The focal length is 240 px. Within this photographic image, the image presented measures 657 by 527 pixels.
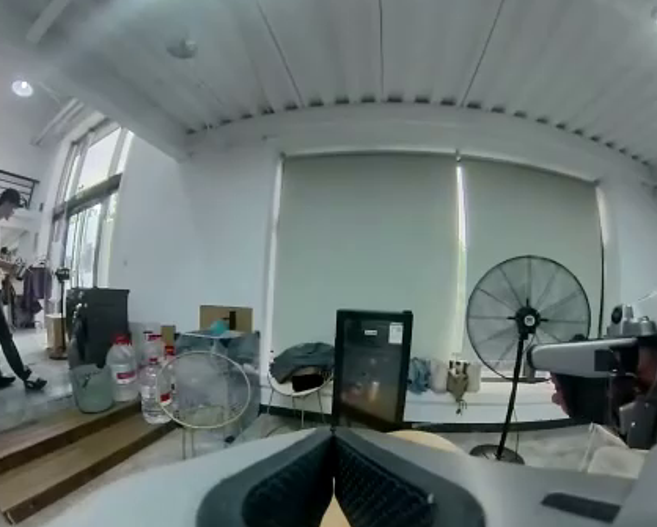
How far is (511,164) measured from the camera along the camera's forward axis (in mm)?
2087

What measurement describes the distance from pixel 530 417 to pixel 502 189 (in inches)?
86.00

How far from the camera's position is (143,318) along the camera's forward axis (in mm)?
2333

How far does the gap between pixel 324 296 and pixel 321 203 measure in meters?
0.910

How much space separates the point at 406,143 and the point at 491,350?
6.516 feet

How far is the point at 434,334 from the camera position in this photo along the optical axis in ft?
6.404

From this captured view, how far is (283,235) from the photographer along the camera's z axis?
2365 mm

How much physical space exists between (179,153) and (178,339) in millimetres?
2103

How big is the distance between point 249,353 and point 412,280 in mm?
1560

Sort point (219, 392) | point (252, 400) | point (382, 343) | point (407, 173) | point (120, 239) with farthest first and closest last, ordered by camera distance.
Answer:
point (120, 239), point (407, 173), point (252, 400), point (219, 392), point (382, 343)

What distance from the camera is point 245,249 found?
2.202 m

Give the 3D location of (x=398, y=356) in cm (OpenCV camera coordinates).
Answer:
(35.3, 45.5, 108.9)

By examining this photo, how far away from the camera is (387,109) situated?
6.849ft

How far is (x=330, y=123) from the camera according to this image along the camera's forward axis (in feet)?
7.089

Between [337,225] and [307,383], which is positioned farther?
[337,225]

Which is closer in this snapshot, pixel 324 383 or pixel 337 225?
pixel 324 383

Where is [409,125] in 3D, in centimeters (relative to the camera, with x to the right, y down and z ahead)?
(73.2, -130.4, 206.3)

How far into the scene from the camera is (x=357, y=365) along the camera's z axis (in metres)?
1.133

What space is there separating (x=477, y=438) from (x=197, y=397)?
231.6cm

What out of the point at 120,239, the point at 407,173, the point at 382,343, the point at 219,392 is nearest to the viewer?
the point at 382,343

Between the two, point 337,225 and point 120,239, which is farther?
point 120,239

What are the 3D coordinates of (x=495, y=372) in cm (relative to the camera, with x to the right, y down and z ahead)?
(110.0, 66.1, 123.6)

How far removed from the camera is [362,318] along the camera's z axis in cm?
117.0
